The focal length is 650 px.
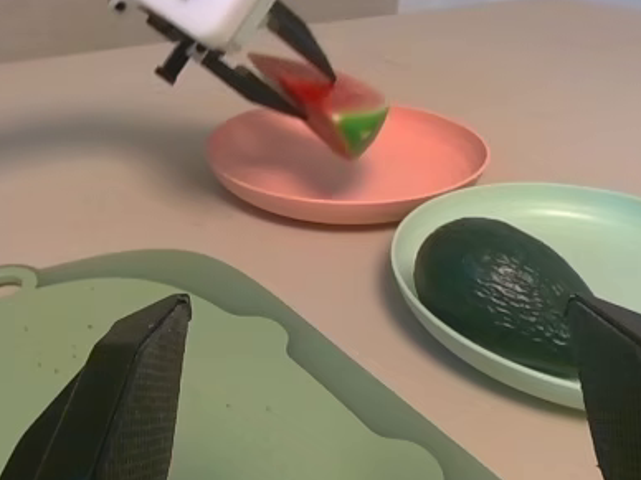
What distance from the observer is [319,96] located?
1.323ft

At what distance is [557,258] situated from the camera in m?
0.292

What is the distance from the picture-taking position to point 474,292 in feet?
0.895

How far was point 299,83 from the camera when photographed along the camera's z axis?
1.345 ft

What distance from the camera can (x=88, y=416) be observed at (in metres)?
0.087
